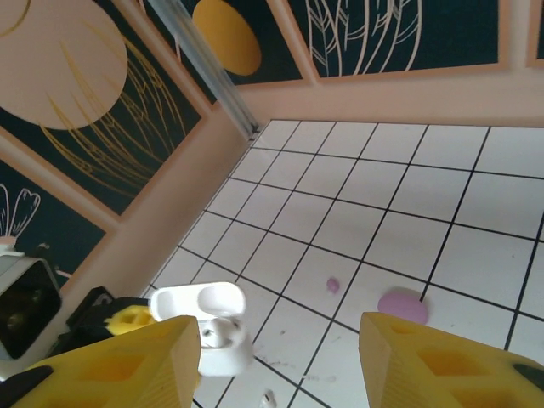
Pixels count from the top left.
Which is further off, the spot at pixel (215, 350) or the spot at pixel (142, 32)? spot at pixel (142, 32)
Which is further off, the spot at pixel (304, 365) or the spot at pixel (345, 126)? spot at pixel (345, 126)
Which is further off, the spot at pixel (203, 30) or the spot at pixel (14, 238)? spot at pixel (203, 30)
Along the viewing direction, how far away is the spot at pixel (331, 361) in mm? 448
